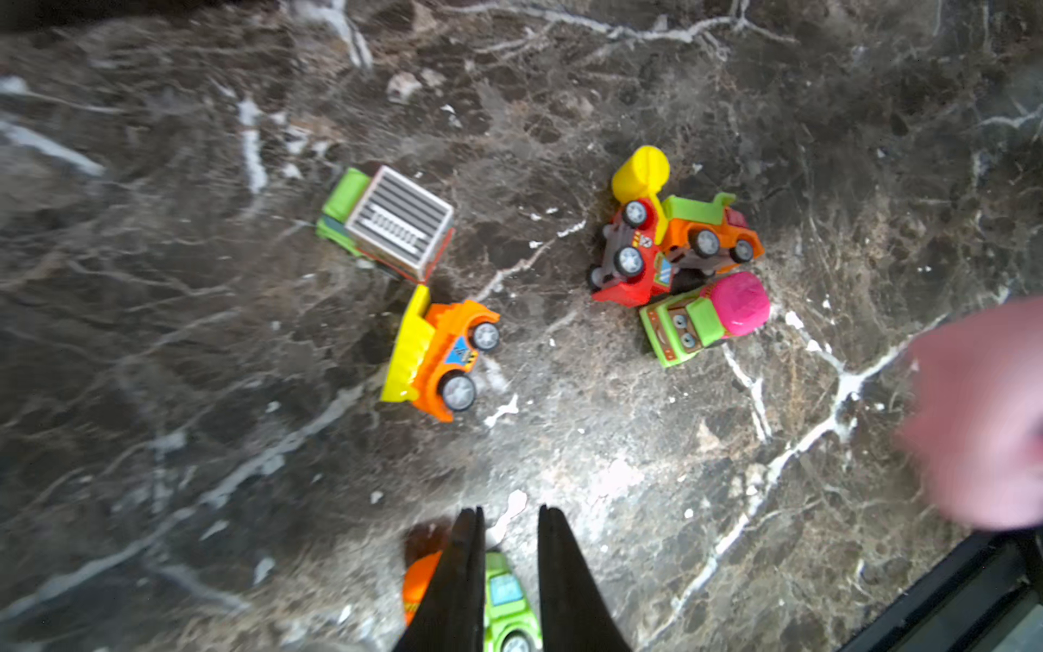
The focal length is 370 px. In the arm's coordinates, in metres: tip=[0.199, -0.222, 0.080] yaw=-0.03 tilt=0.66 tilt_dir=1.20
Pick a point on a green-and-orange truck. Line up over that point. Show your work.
Green-and-orange truck: at (505, 593)
Spot straight below the gripper: (474, 463)
Gap right in the picture ≈ 0.008 m
Gap up in the picture ≈ -0.040 m
Picture right, in the arm's axes = (cos(yaw), sin(yaw)) = (cos(-0.03), sin(-0.03)) = (1.000, -0.030)
Picture up, in the arm's axes = (-sin(yaw), cos(yaw)) = (0.030, 1.000)
Move = gap right × picture right + gap up × picture up = 0.008 × (1.000, -0.030) + (-0.040) × (0.030, 1.000) = (0.007, -0.040) m
Target = tip + move = (0.199, -0.222) + (0.007, -0.040) = (0.206, -0.262) m
Length of the move = √(0.007² + (-0.040)²) = 0.041 m
Lined up before the move (within 0.02 m)? 0.041 ≥ 0.02, so no
